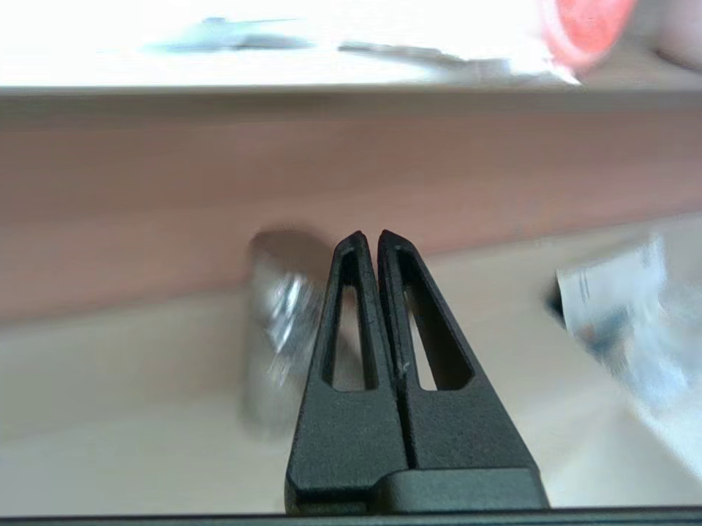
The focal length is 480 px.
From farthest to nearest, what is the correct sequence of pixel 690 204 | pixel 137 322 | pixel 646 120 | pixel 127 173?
pixel 690 204 > pixel 646 120 > pixel 137 322 > pixel 127 173

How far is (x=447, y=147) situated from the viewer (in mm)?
376

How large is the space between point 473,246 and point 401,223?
9.0 centimetres

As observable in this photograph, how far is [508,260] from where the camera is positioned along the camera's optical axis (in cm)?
46.3

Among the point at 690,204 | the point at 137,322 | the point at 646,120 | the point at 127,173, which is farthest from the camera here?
the point at 690,204

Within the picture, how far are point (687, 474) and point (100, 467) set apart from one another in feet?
1.499

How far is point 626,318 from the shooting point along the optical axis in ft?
1.709

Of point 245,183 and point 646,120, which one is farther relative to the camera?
point 646,120

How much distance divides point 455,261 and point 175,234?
9.80 inches

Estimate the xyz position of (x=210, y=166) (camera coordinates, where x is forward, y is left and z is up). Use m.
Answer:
(0.307, 0.091, 0.063)

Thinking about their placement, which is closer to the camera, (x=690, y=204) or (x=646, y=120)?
(x=646, y=120)

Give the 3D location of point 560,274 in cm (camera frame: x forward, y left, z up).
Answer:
(49.9, -21.6, -1.2)

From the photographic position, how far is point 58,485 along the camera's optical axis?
0.323m

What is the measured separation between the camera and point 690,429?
18.25 inches

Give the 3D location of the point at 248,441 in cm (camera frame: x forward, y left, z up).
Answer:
(36.2, 8.0, -13.8)

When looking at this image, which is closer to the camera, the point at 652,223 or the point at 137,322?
the point at 137,322

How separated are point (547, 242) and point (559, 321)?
3.64 inches

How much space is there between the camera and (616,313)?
51.8 centimetres

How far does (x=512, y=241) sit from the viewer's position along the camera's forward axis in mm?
472

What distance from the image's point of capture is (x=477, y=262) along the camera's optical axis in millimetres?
450

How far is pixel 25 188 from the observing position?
267mm

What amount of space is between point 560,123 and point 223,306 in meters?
0.319

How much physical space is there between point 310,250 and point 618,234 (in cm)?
36.4
